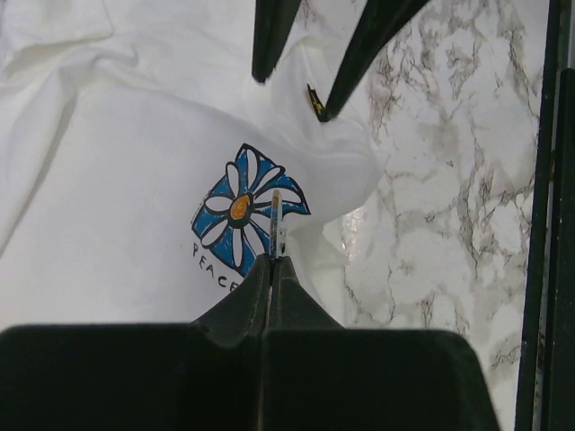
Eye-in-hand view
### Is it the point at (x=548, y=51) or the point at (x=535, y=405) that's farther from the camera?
the point at (x=548, y=51)

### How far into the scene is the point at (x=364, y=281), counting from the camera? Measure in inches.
13.6 in

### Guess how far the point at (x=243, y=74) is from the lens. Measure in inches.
14.1 in

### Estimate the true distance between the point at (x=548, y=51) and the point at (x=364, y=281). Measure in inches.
15.5 in

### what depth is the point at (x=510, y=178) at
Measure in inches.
15.7 in

